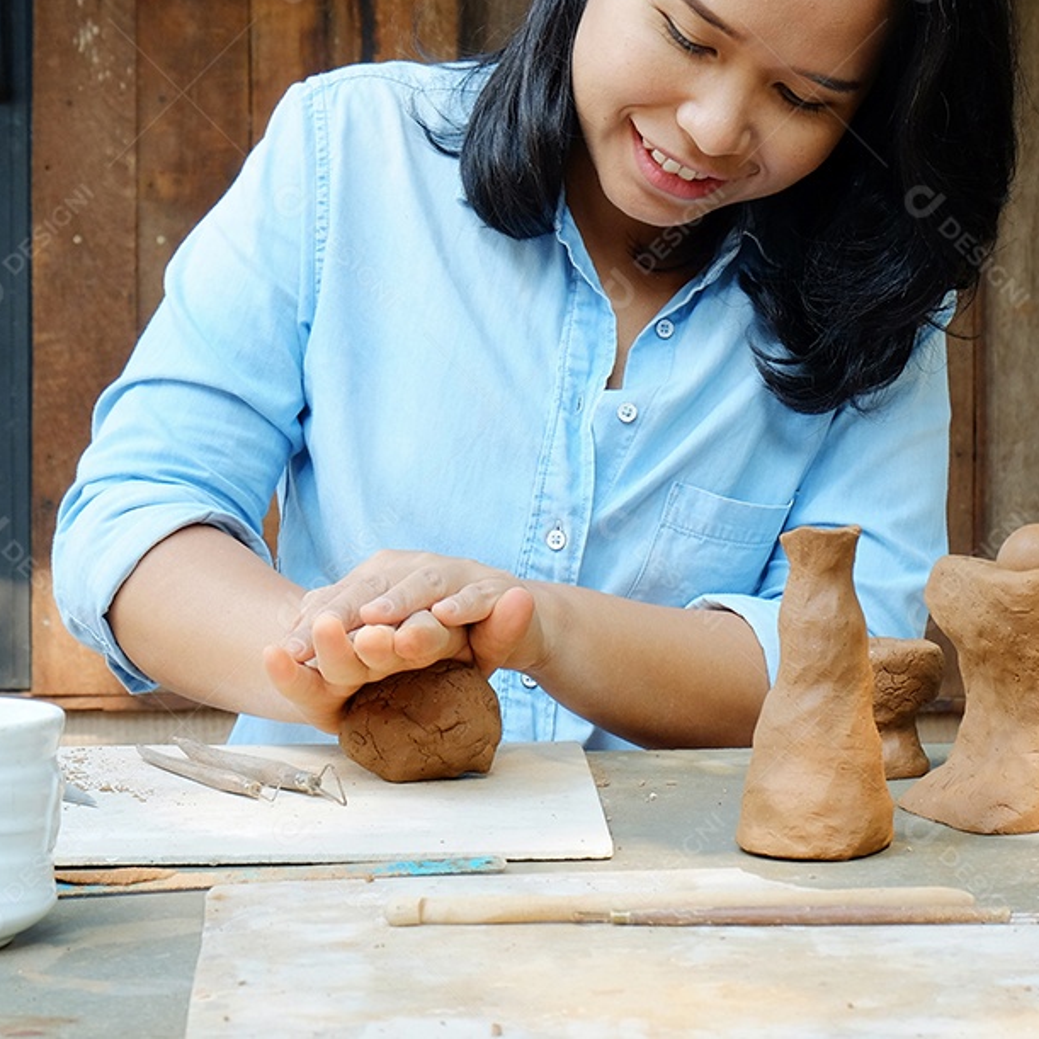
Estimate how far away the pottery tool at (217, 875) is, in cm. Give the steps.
Edges: (55, 884), (506, 864)
Actual size parallel to the image plane: about 24.3 cm
Size in pixels = sqrt((506 - 55)^2 + (884 - 864)^2) = 451 px
Focal length: about 1860 px
Distance from the camera = focal length * actual size / size in pixels = 1860 * 24.3 / 451 = 100.2 cm
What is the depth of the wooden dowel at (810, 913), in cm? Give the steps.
Edges: (609, 916), (1012, 916)
Actual size parallel to the image plane: about 19.2 cm
Size in pixels = 1012 - 609 = 403 px
Distance from the camera = focal length * actual size / size in pixels = 1860 * 19.2 / 403 = 88.6 cm
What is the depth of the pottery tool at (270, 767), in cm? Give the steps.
Edges: (175, 745), (341, 786)
Actual size parallel to the image plane: about 10.8 cm
Size in pixels = sqrt((341 - 175)^2 + (786 - 745)^2) = 171 px
Distance from the camera = focal length * actual size / size in pixels = 1860 * 10.8 / 171 = 117.5 cm
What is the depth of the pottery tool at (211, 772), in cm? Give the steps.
Edges: (137, 752), (273, 796)
Actual size parallel to the image plane: about 9.0 cm
Size in pixels = sqrt((273 - 137)^2 + (796 - 752)^2) = 143 px
Distance from the camera = focal length * actual size / size in pixels = 1860 * 9.0 / 143 = 117.1 cm
